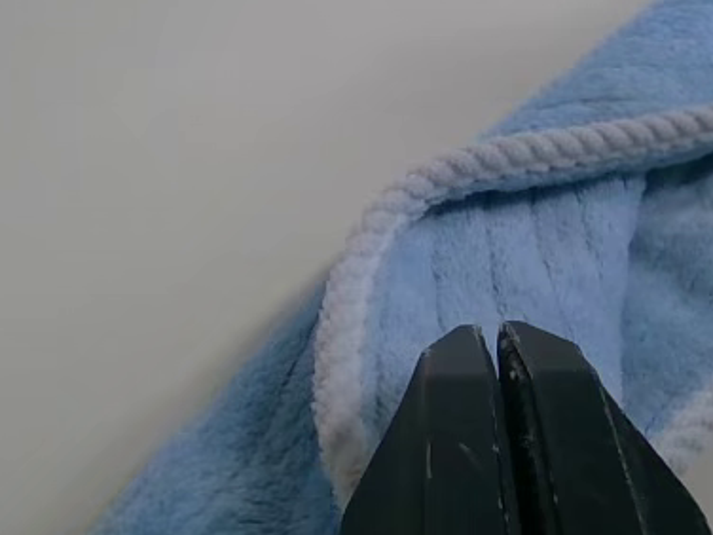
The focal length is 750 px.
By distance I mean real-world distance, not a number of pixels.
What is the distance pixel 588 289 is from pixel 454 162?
3.6cm

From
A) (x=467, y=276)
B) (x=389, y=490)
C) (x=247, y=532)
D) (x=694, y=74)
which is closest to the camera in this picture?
(x=389, y=490)

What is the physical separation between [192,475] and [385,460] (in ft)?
0.161

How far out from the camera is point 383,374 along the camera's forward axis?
106 millimetres

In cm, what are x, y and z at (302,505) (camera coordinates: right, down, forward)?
(-0.8, 3.3, 10.4)

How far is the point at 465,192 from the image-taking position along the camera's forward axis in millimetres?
146

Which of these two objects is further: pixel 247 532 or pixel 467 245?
pixel 467 245

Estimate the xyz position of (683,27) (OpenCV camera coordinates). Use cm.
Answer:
(9.3, -6.9, 20.7)

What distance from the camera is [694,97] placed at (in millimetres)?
180

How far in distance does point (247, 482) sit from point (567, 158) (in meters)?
0.093

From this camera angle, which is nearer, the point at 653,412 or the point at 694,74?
the point at 653,412

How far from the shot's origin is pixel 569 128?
16.2cm

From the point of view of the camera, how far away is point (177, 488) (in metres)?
0.106

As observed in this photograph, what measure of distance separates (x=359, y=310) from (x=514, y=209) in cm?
5.2

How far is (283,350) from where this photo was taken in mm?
130

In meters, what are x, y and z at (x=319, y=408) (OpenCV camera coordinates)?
(-0.005, 0.019, 0.099)

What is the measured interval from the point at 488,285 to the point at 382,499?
7.4cm

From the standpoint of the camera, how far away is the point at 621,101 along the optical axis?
6.89 inches

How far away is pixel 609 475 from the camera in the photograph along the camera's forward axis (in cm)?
6.3

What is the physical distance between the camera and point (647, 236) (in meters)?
0.161

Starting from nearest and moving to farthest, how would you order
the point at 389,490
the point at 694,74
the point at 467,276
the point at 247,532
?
the point at 389,490
the point at 247,532
the point at 467,276
the point at 694,74

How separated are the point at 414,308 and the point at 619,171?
0.070 meters

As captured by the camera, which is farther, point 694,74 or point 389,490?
point 694,74
